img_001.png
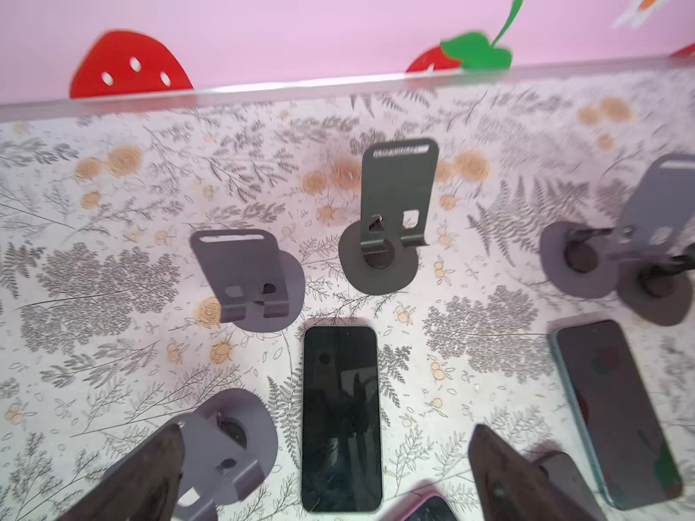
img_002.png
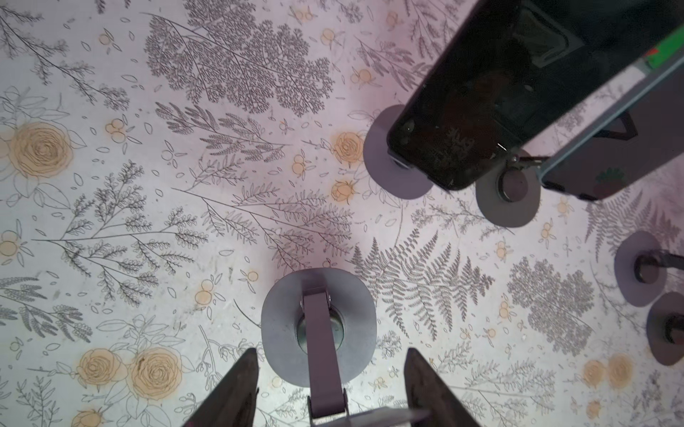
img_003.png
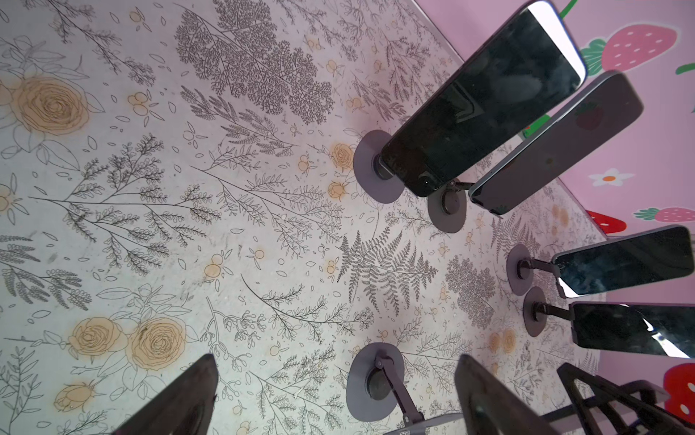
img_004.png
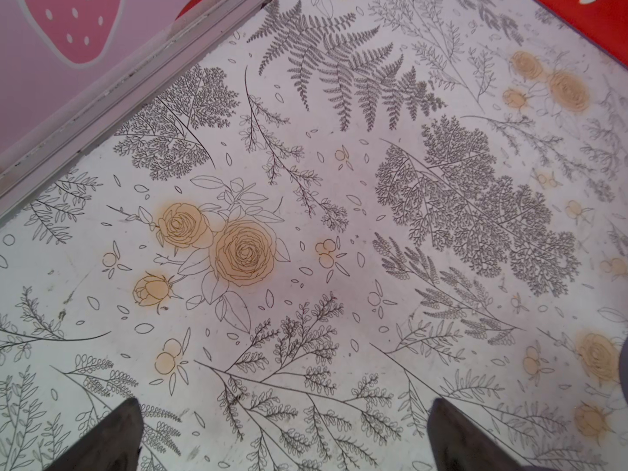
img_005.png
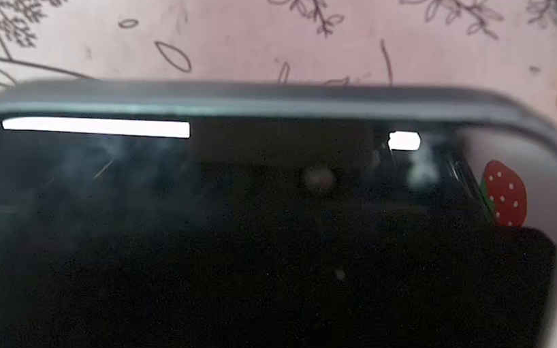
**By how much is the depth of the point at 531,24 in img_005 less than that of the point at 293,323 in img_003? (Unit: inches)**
6.2 in.

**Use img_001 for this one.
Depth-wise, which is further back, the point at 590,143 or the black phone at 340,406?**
The point at 590,143.

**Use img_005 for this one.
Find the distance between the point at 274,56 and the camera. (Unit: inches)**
3.6 in.

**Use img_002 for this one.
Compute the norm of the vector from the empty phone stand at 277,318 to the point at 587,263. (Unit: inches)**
13.9 in.

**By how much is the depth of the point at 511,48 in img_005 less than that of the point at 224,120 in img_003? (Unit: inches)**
5.4 in.

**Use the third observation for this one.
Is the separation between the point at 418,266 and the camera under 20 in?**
Yes.

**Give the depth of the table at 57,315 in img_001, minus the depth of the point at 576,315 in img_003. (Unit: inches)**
-4.8 in.

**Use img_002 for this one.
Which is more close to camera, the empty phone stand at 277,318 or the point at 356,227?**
The empty phone stand at 277,318.

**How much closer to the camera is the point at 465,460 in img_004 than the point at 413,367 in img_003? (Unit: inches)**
9.5 in.

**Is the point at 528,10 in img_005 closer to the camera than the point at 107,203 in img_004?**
Yes.

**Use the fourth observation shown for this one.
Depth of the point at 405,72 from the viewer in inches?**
9.7 in.

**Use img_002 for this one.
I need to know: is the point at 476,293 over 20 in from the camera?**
No.

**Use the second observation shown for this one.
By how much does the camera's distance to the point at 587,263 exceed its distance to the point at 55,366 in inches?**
3.8 in.

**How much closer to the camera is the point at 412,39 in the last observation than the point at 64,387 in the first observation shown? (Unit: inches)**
6.2 in.

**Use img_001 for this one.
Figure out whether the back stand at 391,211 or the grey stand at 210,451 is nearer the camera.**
The grey stand.

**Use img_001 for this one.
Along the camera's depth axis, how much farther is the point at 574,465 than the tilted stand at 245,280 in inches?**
1.6 in.

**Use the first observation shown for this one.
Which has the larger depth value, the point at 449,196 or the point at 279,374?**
The point at 449,196.

